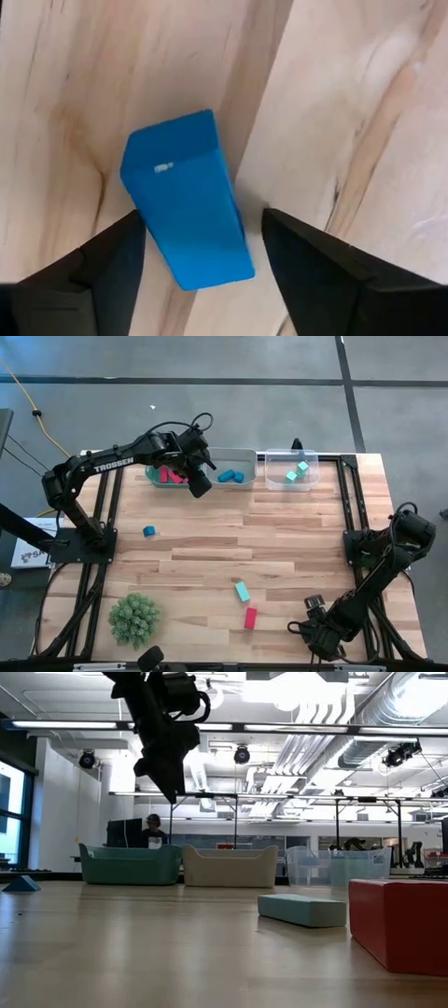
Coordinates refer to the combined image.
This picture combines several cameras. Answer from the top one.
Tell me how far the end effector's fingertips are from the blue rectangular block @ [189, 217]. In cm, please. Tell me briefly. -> The gap is 2.5 centimeters.
